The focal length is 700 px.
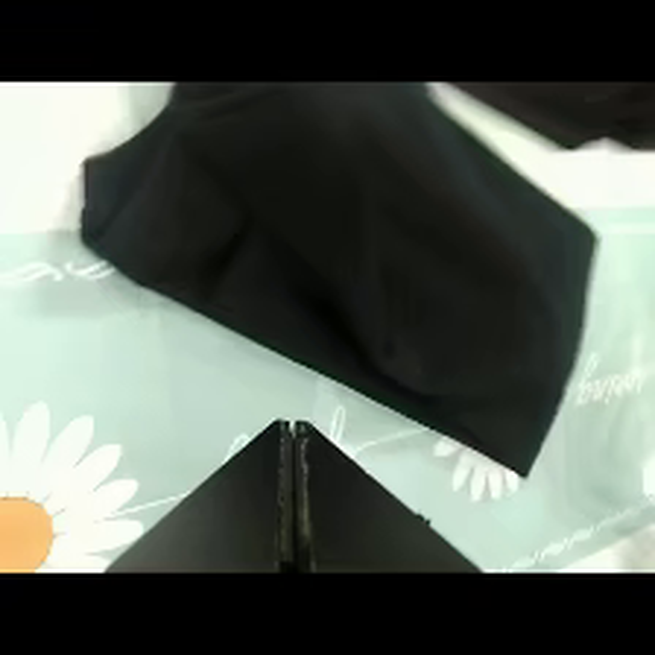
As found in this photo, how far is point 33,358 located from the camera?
1.007ft

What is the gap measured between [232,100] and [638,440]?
0.43m

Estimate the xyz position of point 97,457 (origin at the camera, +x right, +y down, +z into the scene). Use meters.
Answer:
(-0.095, 0.054, 0.322)

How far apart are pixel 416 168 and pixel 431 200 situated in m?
0.02

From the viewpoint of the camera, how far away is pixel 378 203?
0.40m

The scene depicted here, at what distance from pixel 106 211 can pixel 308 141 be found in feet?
0.38

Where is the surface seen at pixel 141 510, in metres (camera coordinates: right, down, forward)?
(-0.078, 0.082, 0.334)

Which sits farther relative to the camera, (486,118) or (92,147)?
(486,118)

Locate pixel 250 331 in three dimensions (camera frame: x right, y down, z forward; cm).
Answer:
(-2.9, -0.4, 36.6)

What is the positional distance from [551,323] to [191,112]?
0.931 feet

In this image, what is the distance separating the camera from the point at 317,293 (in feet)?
1.26

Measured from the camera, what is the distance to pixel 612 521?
0.55 meters

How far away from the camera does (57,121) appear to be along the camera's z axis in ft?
1.03

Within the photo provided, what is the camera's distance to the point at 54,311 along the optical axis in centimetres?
31.3

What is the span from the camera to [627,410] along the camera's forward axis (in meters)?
0.57

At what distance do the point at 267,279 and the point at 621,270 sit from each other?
0.34 m

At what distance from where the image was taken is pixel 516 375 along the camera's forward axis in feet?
1.54

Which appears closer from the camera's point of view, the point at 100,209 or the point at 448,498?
the point at 100,209

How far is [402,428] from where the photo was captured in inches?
16.87

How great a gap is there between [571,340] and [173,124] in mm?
320
